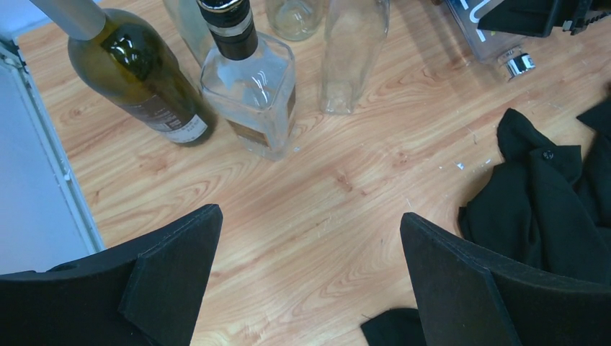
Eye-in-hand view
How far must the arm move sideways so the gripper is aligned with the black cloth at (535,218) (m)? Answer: Right 0.282 metres
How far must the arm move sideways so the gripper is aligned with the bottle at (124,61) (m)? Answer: Left 0.149 metres
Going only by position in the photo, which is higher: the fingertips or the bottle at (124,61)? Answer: The bottle at (124,61)
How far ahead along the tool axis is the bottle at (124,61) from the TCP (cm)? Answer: Approx. 14.0 centimetres
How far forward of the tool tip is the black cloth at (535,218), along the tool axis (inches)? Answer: Approx. 5.2 inches
